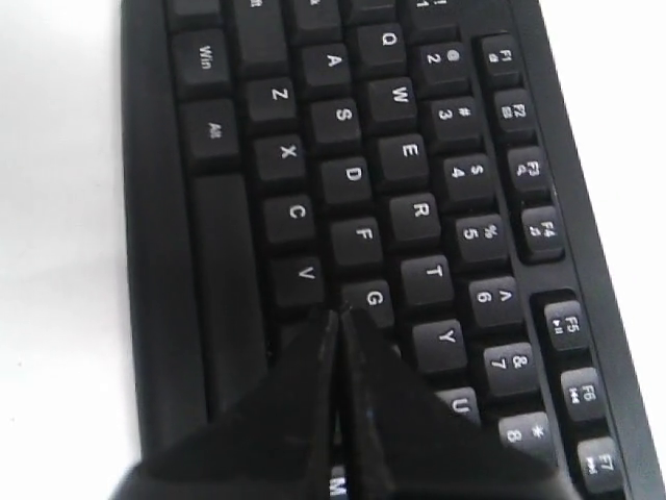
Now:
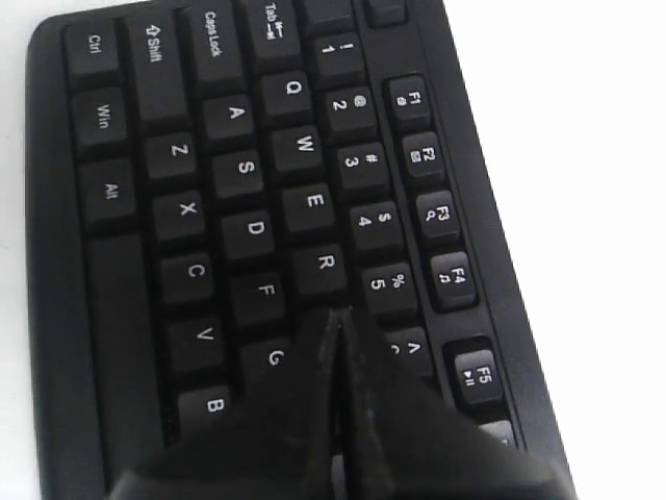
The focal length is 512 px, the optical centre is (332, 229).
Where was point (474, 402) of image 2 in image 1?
[561, 349]
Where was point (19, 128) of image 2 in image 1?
[106, 68]
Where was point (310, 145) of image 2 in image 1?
[405, 96]
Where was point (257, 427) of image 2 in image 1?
on the gripper
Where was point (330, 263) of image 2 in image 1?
[425, 211]
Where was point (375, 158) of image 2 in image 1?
[467, 112]
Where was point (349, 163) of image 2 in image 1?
[442, 115]
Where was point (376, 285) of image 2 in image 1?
[469, 235]
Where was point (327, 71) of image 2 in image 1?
[421, 25]
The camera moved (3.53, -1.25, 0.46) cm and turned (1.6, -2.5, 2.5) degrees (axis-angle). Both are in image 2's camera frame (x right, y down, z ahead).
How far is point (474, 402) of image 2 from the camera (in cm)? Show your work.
Same point in image 1: (561, 349)
Lens distortion: small
Without the rotation = (561, 349) rotated by (-1.6, 2.5, -2.5) degrees = (596, 356)
Disparity in x = 596 - 474 = 122 px
Pixels from centre = 596 - 332 = 264 px
Depth = (focal length * move right - pixels from centre * move ahead) / disparity = (512 * 3.53 - 264 * 0.46) / 122 = (1807.36 - 121.44) / 122 = 1685.92 / 122 = 13.8 cm
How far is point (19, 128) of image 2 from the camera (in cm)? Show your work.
Same point in image 1: (106, 68)
Lens distortion: small
Without the rotation = (106, 68) rotated by (-1.6, 2.5, -2.5) degrees = (128, 96)
Disparity in x = 128 - 19 = 109 px
Pixels from centre = 128 - 332 = -204 px
Depth = (focal length * move right - pixels from centre * move ahead) / disparity = (512 * 3.53 - (-204) * 0.46) / 109 = (1807.36 - (-93.84)) / 109 = 1901.2 / 109 = 17.4 cm
